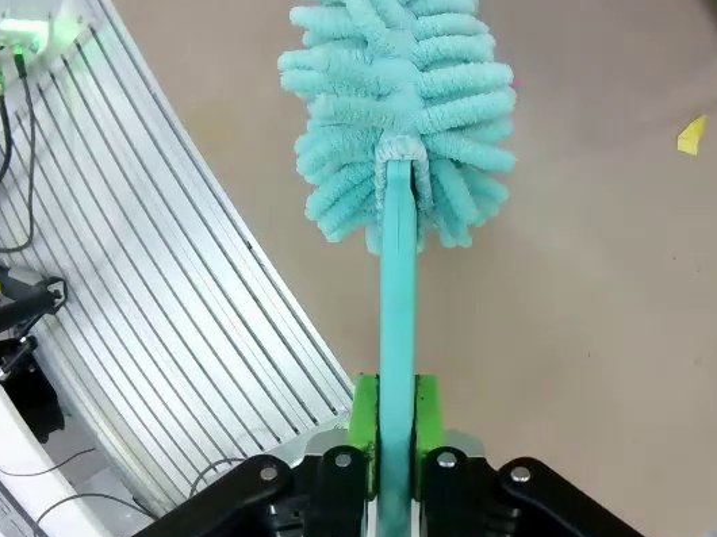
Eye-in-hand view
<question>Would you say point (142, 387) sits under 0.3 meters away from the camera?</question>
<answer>no</answer>
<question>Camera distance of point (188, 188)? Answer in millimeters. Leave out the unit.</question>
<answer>532</answer>
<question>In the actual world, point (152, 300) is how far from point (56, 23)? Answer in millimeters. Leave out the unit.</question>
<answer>395</answer>
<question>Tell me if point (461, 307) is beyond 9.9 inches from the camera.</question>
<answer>yes</answer>
